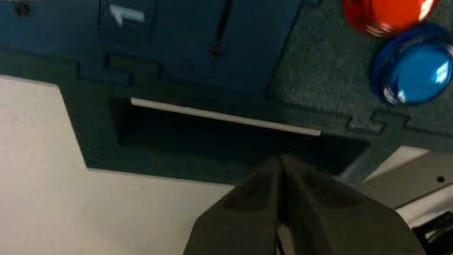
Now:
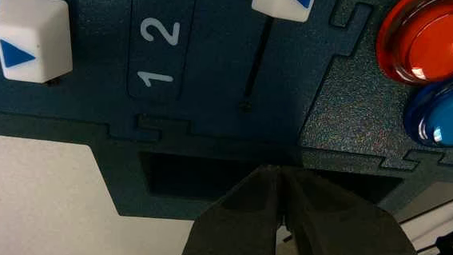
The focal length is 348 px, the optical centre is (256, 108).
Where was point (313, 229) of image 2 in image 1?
on the gripper
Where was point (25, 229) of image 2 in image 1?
out of view
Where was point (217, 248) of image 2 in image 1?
on the gripper
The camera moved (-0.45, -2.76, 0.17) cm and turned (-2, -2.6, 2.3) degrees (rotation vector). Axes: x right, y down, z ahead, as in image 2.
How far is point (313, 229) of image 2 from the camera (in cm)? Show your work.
In image 1: it moves with the camera, so can't triangulate
Depth ≈ 8.5 cm
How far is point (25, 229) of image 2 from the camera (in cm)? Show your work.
In image 1: out of view, so can't triangulate
Depth ≈ 25.8 cm
